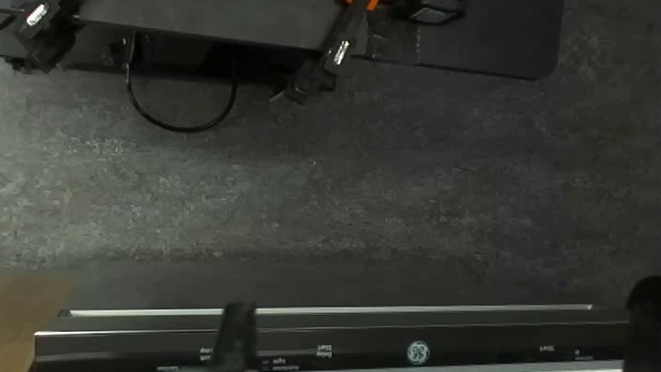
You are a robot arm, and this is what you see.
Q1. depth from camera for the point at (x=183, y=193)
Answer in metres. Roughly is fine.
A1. The depth of the point at (x=183, y=193) is 1.4 m.

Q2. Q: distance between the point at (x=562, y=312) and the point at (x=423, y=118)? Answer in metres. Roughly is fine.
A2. The Euclidean distance from the point at (x=562, y=312) to the point at (x=423, y=118) measures 0.9 m.

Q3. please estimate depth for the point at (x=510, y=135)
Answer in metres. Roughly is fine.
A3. The point at (x=510, y=135) is at a depth of 1.6 m.

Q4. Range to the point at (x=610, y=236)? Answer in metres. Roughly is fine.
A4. In camera coordinates, the point at (x=610, y=236) has a depth of 1.7 m.

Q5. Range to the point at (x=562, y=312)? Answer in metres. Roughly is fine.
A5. The distance from the camera to the point at (x=562, y=312) is 0.7 m.

